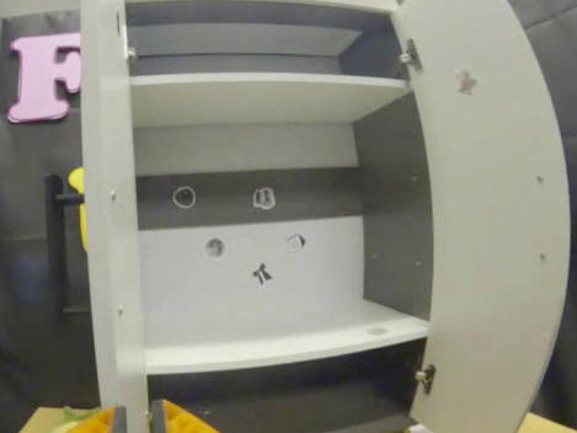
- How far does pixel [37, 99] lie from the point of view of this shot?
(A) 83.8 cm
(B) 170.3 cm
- (A)
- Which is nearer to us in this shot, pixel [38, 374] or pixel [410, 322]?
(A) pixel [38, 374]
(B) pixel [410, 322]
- (B)
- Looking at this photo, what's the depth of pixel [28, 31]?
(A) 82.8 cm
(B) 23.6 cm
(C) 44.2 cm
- (A)
